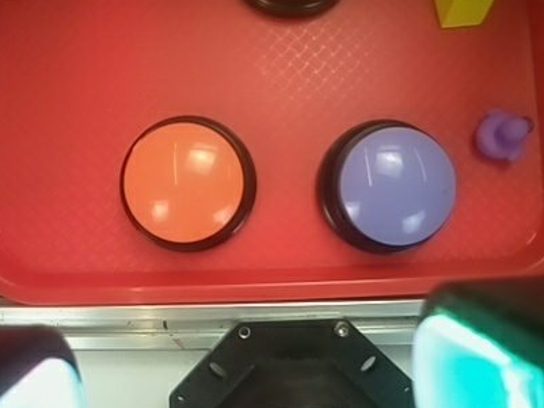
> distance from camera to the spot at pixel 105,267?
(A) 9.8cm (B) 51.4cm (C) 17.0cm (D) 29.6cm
D
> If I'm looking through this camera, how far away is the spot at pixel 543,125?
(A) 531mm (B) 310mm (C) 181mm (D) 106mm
B
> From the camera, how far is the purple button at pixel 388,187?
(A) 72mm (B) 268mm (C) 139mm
B
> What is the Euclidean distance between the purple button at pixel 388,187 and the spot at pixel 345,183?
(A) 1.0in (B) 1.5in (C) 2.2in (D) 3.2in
A
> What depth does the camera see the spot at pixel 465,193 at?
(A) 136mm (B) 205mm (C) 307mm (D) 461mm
C
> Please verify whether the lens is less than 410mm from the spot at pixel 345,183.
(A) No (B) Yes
B
